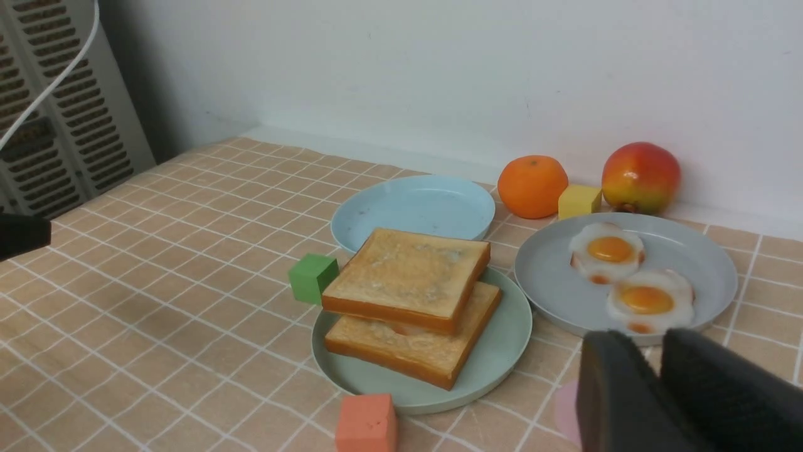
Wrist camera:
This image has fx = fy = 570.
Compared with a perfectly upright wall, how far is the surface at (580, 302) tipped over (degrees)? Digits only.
89
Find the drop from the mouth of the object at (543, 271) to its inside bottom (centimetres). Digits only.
1.6
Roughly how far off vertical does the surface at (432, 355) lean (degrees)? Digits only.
89
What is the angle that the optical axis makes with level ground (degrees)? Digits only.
31
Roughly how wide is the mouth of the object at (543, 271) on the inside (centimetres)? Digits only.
17.4
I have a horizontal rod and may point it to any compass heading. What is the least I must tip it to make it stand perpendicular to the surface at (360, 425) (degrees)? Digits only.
87
